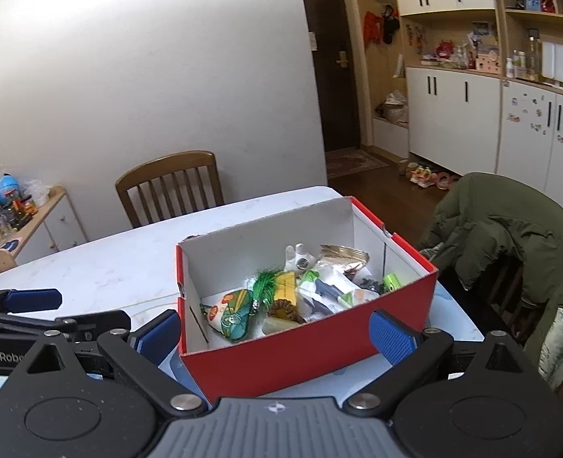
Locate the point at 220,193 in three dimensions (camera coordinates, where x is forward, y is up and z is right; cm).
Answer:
(128.0, 15.3, -26.3)

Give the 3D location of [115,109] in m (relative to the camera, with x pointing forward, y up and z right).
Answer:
(1.102, 0.523, -0.714)

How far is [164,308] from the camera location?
459 millimetres

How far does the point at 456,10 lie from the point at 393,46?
115.0 centimetres

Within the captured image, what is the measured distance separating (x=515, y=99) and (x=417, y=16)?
1.114 m

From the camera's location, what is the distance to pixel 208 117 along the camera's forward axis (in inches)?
49.40

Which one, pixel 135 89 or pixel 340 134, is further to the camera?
pixel 340 134

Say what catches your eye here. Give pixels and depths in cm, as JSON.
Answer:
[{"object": "red box", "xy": [311, 359], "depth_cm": 29.6}]

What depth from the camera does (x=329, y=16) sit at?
2.508 meters

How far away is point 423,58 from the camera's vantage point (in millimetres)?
2119

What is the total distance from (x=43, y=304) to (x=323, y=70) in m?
3.121

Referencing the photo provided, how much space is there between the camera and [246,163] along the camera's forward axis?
1.402m

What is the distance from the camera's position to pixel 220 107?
1.253 m

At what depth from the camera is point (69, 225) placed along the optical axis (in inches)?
44.87

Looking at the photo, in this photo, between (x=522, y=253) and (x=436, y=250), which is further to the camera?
(x=436, y=250)

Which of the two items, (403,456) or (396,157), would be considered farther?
(396,157)

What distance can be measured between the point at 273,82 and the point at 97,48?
0.815 meters

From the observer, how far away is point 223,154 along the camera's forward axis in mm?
1351
